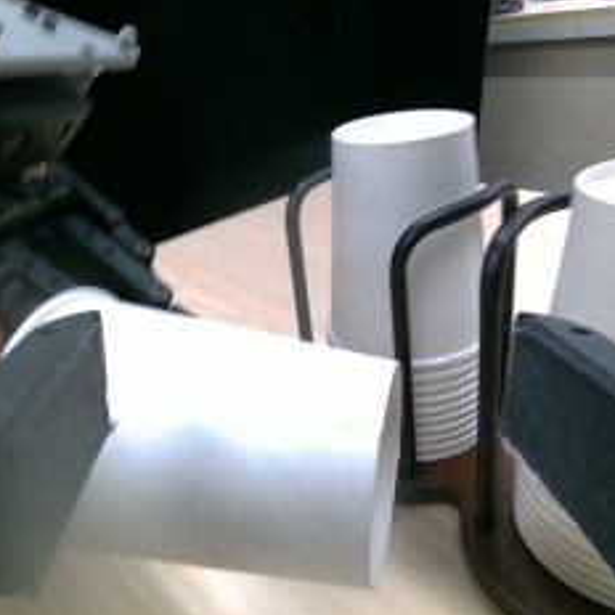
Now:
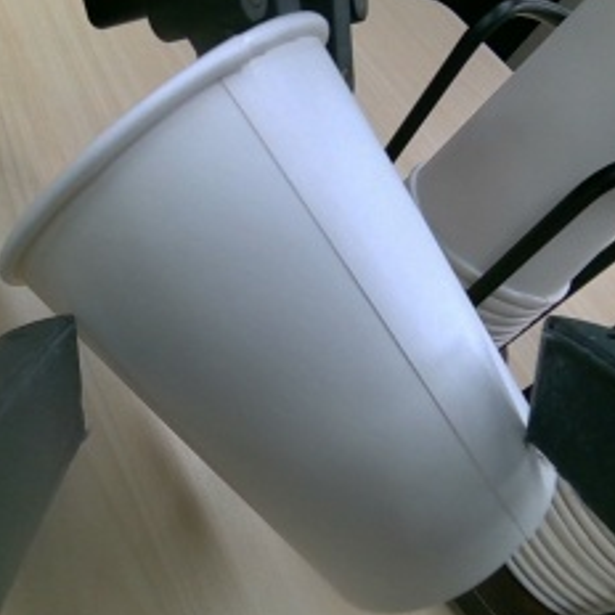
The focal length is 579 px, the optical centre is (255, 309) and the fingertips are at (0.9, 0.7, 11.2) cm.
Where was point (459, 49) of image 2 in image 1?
[290, 226]
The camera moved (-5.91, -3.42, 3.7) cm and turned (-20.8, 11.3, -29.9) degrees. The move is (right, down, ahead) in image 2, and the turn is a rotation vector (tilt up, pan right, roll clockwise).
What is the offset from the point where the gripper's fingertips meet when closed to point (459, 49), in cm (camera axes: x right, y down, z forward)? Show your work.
Same point in image 1: (290, 226)
Lens distortion: small
Corrected for the turn = (290, 226) rotated by (20.8, -11.3, 29.9) degrees = (277, 1)
Parallax in x = 277 − 459 = -182 px
Pixels from centre = 277 − 255 = 22 px
Depth = (focal length × move right − pixels from centre × move ahead) / parallax = (579 × (-5.91) − 22 × 3.7) / (-182) = (-3421.89 − 81.4) / (-182) = -3503.29 / (-182) = 19.2 cm
Right of the camera = (x − centre x) × depth / focal length = (459 − 255) × 19.2 / 579 = 6.8 cm
Down from the camera = (y − centre y) × depth / focal length = (49 − 309) × 19.2 / 579 = -8.6 cm
Offset = (right, down, depth) − fingertips = (6.8, -8.6, 19.2) − (0.9, 0.7, 11.2) = (5.9, -9.3, 8.0) cm
Would the fingertips close on that exact spot? no
